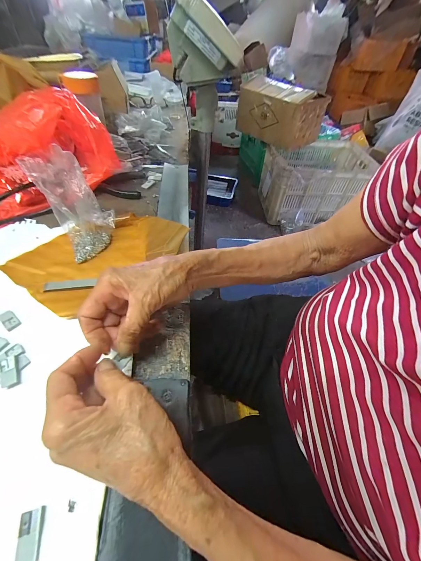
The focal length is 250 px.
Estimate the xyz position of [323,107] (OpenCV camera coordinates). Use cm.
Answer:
(64.5, -98.6, 140.5)

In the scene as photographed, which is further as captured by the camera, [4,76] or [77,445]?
[4,76]

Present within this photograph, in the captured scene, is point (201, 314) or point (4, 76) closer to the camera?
point (201, 314)

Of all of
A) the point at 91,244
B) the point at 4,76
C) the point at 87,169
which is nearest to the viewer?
the point at 91,244

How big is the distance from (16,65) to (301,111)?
1.29 m

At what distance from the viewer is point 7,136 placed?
1.479 feet

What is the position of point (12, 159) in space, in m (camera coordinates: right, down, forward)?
(-0.370, -0.227, 0.458)

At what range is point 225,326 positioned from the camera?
1.245 ft

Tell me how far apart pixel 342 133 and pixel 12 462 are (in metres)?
2.41

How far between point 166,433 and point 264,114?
1699mm

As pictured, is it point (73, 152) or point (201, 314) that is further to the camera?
point (73, 152)

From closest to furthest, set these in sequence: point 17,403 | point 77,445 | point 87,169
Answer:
point 77,445
point 17,403
point 87,169

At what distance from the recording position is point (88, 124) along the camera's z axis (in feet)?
1.39

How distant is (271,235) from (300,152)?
0.66 meters

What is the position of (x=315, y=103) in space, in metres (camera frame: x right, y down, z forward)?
(0.571, -0.962, 1.339)

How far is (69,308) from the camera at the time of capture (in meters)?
0.27

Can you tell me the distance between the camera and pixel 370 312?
0.22 meters

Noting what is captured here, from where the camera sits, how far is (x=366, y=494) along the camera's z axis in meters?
0.18

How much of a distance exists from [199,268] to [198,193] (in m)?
0.71

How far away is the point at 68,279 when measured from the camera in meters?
0.32

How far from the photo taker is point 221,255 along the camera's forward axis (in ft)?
0.88

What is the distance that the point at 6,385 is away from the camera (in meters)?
0.22

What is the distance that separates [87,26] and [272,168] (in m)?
1.36
